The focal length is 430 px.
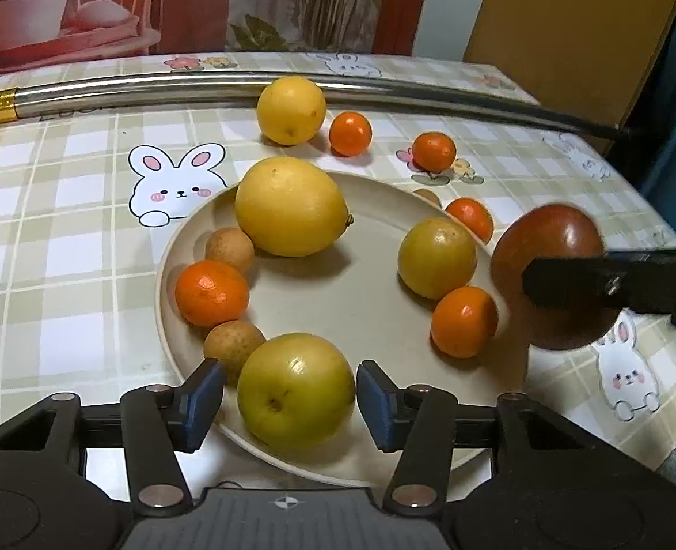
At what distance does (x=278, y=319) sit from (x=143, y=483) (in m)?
0.162

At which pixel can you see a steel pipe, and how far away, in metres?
(180,85), 0.334 metres

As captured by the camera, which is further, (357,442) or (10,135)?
(10,135)

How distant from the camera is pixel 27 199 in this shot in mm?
235

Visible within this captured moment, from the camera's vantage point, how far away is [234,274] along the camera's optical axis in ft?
0.646

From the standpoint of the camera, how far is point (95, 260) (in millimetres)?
220

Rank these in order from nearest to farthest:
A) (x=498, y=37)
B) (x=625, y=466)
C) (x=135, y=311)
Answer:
1. (x=625, y=466)
2. (x=135, y=311)
3. (x=498, y=37)

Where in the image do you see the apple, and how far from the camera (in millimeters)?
(550, 234), 167 millimeters

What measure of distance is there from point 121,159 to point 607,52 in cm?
71.5

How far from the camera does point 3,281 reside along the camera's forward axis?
0.192 m

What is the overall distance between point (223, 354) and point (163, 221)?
0.389 ft

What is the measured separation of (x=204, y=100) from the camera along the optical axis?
35.2cm

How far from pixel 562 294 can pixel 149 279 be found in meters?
0.203

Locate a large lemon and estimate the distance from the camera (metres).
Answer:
(289,205), 0.214 metres

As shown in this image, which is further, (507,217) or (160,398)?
(507,217)

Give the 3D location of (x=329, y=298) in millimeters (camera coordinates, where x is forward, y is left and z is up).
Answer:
(237, 5, -13)

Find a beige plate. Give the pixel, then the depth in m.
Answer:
(353,303), 0.239 m

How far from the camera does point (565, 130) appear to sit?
523 millimetres

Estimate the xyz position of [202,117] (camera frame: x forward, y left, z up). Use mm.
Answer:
(342, 115, 137)

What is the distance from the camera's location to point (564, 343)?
16.8 cm

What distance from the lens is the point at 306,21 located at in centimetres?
66.1
